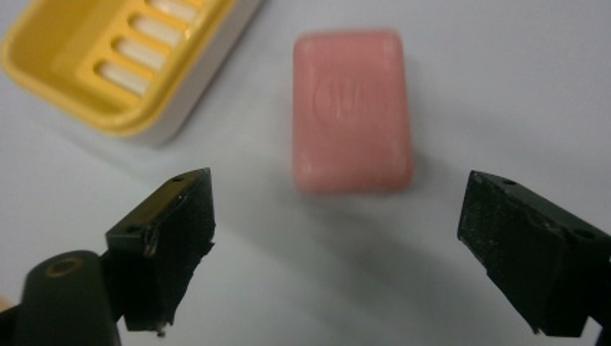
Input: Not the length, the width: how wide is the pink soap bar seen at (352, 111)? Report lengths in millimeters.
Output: About 51 mm.
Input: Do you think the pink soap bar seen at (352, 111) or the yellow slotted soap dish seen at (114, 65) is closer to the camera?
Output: The pink soap bar.
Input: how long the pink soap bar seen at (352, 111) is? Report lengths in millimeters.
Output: About 76 mm.
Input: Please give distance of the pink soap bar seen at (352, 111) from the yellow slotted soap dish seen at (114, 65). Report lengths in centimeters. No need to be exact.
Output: About 14 cm.
